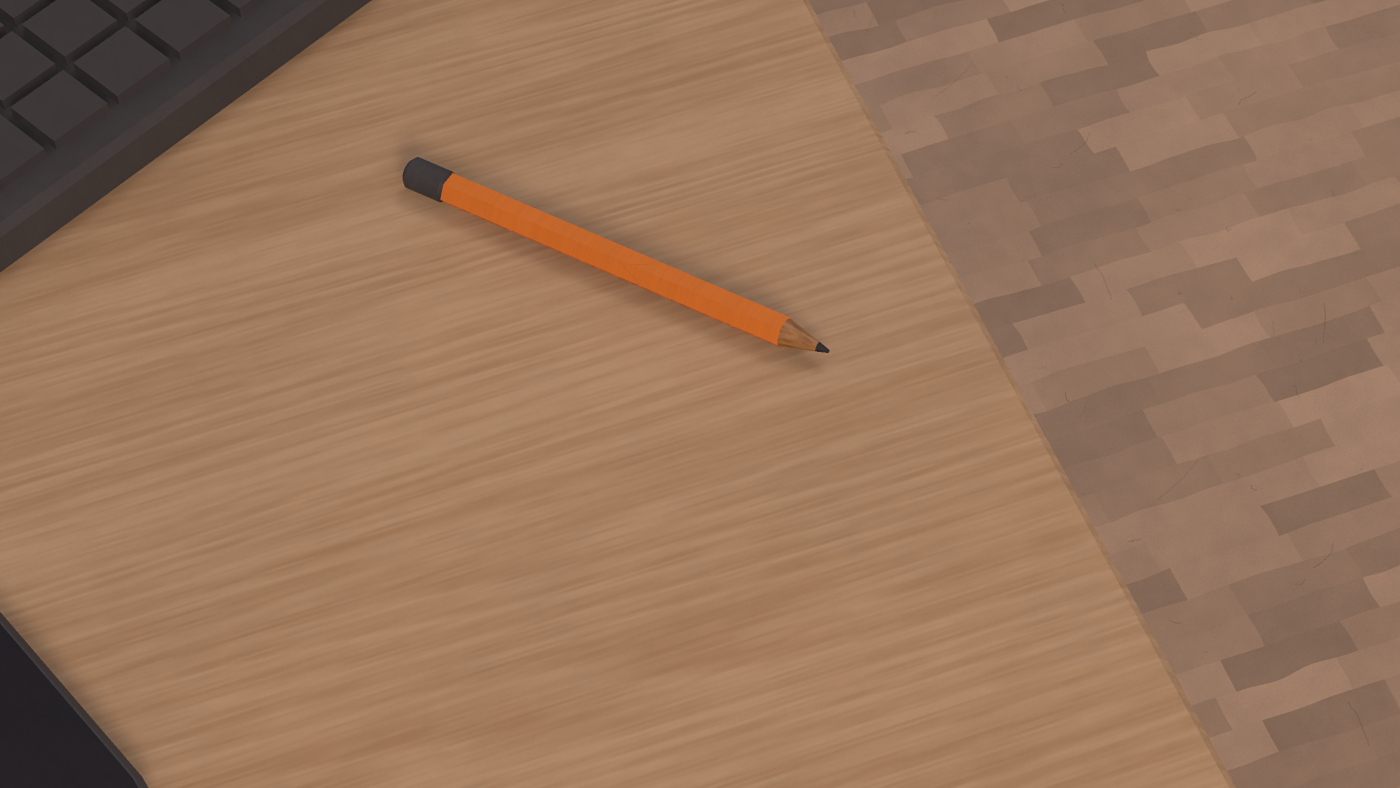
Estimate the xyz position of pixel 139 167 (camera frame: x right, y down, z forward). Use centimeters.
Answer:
(-13.1, -5.3, 78.8)

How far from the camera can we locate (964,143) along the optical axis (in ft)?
5.244

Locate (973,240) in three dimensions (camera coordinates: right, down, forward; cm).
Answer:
(12.7, -7.1, 156.1)

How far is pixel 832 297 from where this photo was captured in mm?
760

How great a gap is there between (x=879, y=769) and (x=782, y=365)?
0.107 m

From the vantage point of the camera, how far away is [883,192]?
779mm

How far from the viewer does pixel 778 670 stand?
0.699 m

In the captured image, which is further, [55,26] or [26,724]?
[55,26]

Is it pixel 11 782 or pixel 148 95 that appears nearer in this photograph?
pixel 11 782

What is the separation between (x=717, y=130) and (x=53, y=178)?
0.154 meters

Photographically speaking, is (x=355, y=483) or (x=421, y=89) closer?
(x=355, y=483)

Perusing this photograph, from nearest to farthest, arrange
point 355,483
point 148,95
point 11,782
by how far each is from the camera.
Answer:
point 11,782, point 355,483, point 148,95

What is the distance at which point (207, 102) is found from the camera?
0.794 meters

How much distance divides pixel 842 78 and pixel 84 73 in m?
0.179

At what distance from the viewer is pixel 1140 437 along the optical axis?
58.54 inches

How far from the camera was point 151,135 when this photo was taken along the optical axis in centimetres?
78.5

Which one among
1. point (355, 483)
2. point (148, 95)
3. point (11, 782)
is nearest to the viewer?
point (11, 782)

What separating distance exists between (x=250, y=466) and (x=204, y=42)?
117 millimetres

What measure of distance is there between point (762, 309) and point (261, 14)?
148 mm

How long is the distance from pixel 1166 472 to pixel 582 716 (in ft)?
2.673

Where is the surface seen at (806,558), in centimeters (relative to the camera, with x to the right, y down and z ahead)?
(2.3, 3.5, 71.6)

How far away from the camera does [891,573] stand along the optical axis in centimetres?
71.3

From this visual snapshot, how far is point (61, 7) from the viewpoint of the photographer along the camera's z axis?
80.1cm
